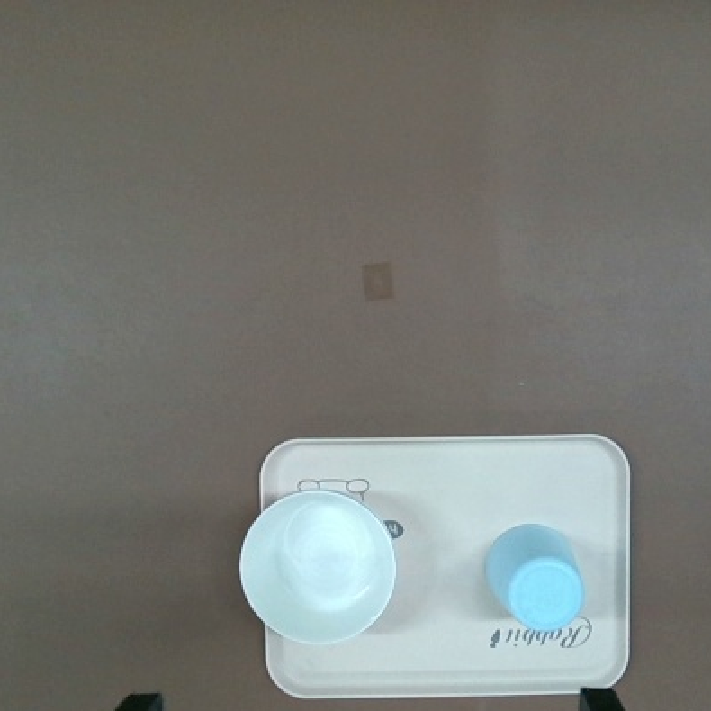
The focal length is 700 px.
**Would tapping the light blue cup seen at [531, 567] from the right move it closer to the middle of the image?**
yes

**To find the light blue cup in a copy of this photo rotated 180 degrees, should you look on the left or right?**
left

